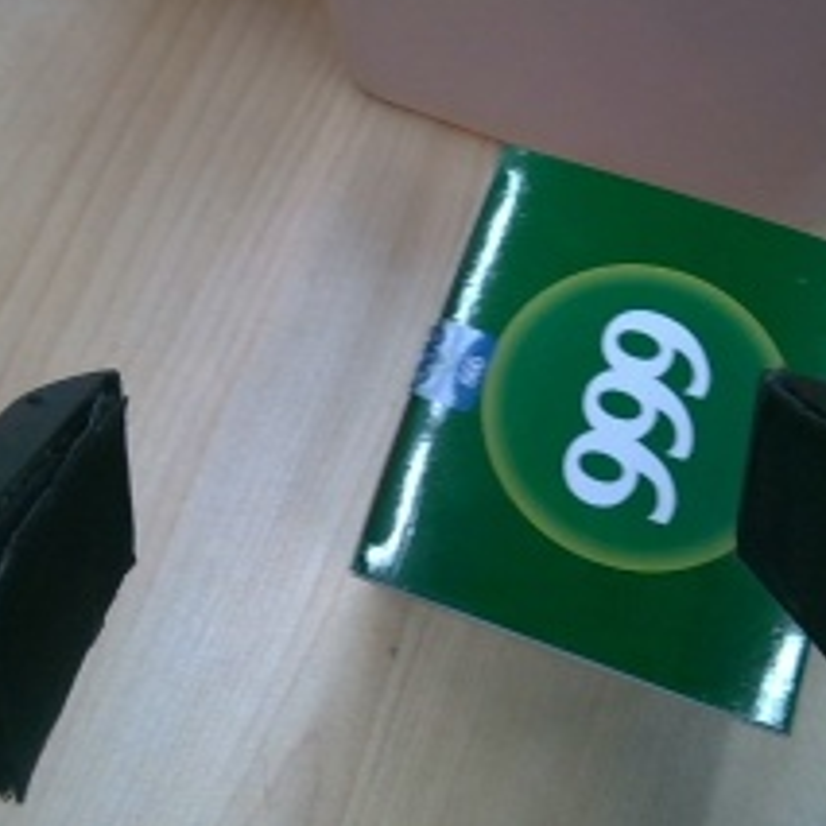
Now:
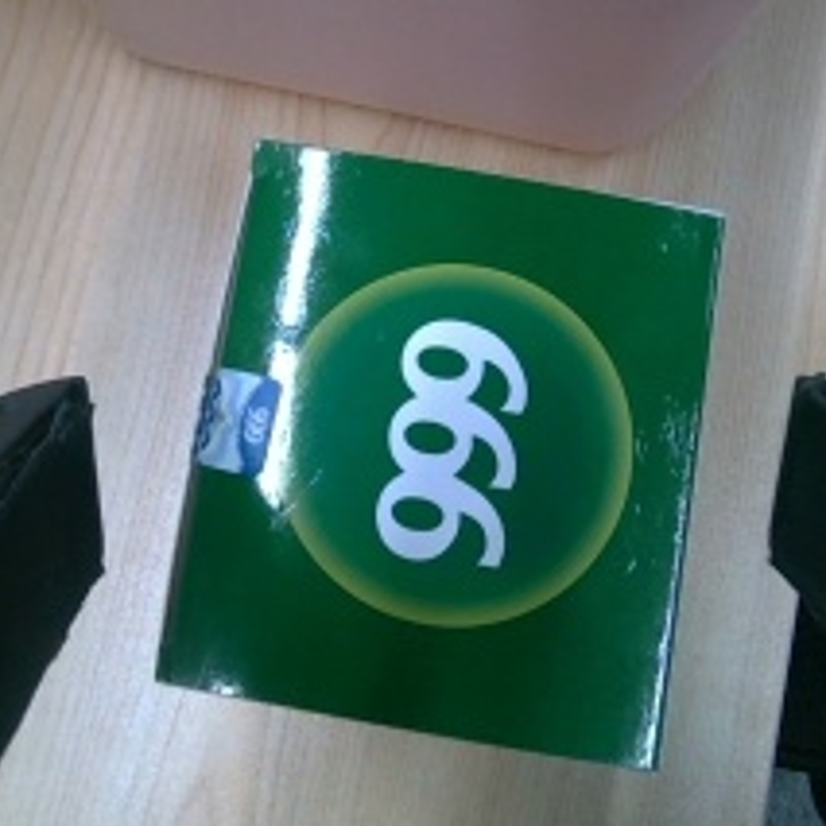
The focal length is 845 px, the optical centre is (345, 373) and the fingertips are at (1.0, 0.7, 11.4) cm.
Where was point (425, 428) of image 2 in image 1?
[617, 397]
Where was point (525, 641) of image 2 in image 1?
[683, 592]
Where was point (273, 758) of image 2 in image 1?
[383, 723]
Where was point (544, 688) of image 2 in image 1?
[694, 637]
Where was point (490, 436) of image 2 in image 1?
[672, 412]
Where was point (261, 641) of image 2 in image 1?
[448, 551]
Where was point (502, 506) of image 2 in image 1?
[676, 472]
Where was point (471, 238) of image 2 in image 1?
[675, 248]
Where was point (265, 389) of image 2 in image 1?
[482, 343]
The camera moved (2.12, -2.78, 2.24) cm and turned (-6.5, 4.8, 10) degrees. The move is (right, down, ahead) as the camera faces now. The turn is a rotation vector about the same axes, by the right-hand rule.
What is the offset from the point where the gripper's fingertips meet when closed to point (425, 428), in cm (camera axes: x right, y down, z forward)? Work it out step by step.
Match in image 1: (617, 397)
Lens distortion: small
Corrected for the turn = (617, 397) rotated by (6.5, -4.8, -10) degrees = (534, 261)
Disparity in y = 261 - 428 = -167 px
Pixels from centre = 261 - 373 = -112 px
Depth = (focal length * move down - pixels from centre * move ahead) / disparity = (845 * (-2.78) - (-112) * 2.24) / (-167) = (-2349.1 - (-250.88)) / (-167) = -2098.22 / (-167) = 12.6 cm
Right of the camera = (x - centre x) * depth / focal length = (425 - 345) * 12.6 / 845 = 1.2 cm
Down from the camera = (y - centre y) * depth / focal length = (428 - 373) * 12.6 / 845 = 0.8 cm
From the fingertips = (right, down, depth) - fingertips = (1.2, 0.8, 12.6) - (1.0, 0.7, 11.4) = (0.2, 0.1, 1.2) cm
Would closing now pinch that exact spot? maybe
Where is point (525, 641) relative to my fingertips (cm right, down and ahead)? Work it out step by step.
Match in image 1: (683, 592)
Lens distortion: small
Corrected for the turn = (683, 592) rotated by (6.5, -4.8, -10) degrees = (621, 435)
Disparity in y = 435 - 641 = -206 px
Pixels from centre = 435 - 373 = 62 px
Depth = (focal length * move down - pixels from centre * move ahead) / disparity = (845 * (-2.78) - 62 * 2.24) / (-206) = (-2349.1 - 138.88) / (-206) = -2487.98 / (-206) = 12.1 cm
Right of the camera = (x - centre x) * depth / focal length = (525 - 345) * 12.1 / 845 = 2.6 cm
Down from the camera = (y - centre y) * depth / focal length = (641 - 373) * 12.1 / 845 = 3.8 cm
From the fingertips = (right, down, depth) - fingertips = (2.6, 3.8, 12.1) - (1.0, 0.7, 11.4) = (1.6, 3.1, 0.7) cm
Would closing now pinch that exact spot? no
